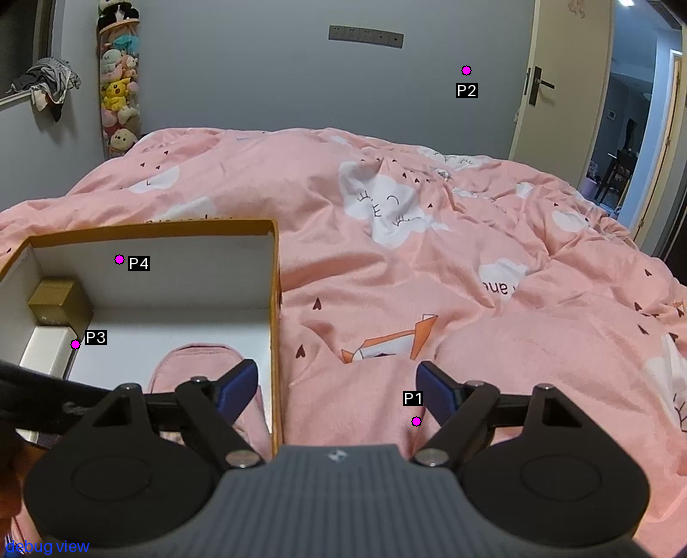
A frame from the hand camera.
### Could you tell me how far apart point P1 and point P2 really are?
202.7cm.

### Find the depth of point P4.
26.9cm.

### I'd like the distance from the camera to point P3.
26.7cm.

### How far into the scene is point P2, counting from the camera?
148.1cm.

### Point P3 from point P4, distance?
11.7cm.

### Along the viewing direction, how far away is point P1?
18.3cm.

